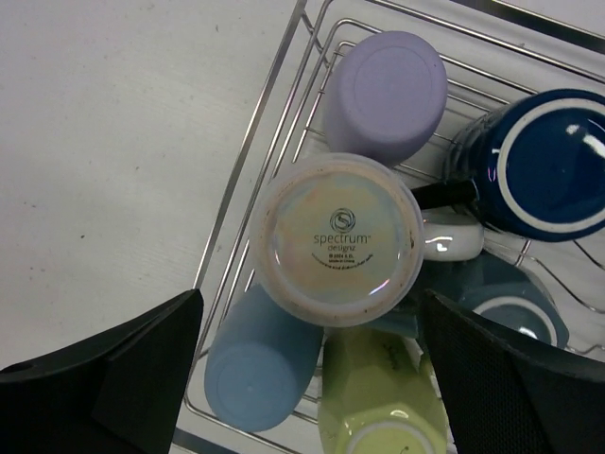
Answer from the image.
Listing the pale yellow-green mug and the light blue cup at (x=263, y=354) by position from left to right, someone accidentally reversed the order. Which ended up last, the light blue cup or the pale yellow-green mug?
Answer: The light blue cup.
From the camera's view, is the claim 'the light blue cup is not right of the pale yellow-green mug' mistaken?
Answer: No.
